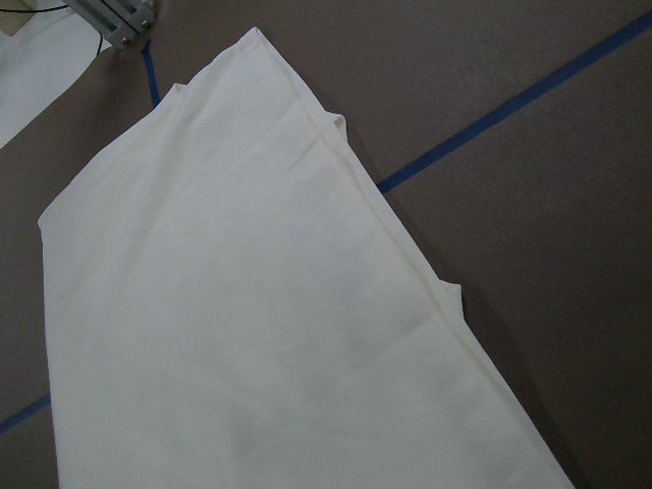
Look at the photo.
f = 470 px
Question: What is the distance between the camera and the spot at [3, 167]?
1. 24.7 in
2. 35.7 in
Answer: 1

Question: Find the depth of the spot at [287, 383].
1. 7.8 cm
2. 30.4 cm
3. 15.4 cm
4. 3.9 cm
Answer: 2

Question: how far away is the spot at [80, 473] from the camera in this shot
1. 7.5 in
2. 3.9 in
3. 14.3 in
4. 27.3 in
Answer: 3

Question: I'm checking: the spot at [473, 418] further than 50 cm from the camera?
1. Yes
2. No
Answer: 2

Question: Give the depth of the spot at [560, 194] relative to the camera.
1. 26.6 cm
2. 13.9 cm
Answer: 1

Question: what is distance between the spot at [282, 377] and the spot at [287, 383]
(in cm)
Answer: 0.6 cm

